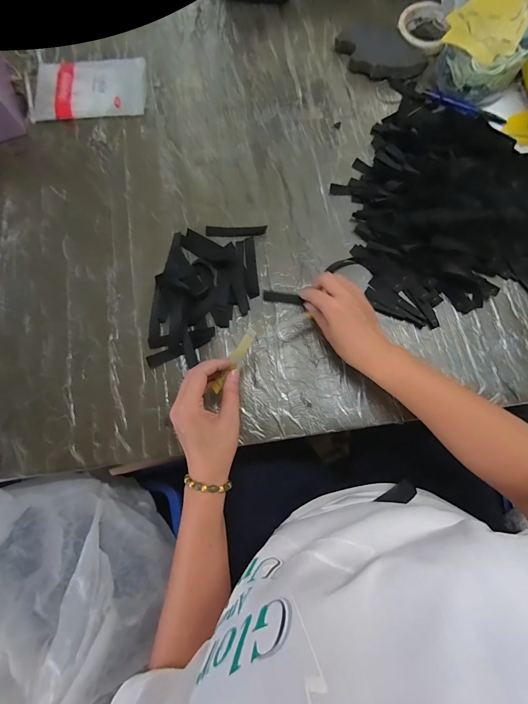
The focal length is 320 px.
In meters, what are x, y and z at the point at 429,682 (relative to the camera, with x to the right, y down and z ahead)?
(0.080, 0.160, 0.155)

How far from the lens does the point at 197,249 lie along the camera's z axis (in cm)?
46.9

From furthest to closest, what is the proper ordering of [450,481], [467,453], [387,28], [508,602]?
[387,28], [450,481], [467,453], [508,602]

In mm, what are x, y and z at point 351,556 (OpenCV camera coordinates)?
(68, 160, 251)

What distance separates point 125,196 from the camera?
1.622 feet

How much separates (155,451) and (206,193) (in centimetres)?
38.7

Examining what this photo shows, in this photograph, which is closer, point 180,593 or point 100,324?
point 180,593

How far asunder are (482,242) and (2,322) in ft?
2.224

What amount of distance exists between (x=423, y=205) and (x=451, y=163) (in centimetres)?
8.1

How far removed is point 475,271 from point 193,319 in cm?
40.0

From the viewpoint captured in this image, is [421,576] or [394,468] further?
[394,468]

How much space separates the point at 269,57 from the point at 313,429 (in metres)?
0.636

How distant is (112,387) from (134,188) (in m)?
0.311

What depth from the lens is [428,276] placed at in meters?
0.438

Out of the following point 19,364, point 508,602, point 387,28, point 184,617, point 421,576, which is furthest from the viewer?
point 387,28

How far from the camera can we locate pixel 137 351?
0.435 meters

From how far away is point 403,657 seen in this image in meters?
0.166

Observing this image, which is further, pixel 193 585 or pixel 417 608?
pixel 193 585

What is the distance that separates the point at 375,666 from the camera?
16.6cm

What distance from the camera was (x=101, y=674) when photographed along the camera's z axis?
1.099 feet

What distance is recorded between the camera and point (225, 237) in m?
0.475

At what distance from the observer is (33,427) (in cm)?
41.5

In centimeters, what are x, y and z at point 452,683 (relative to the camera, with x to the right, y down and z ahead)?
(9.0, 15.7, 15.2)
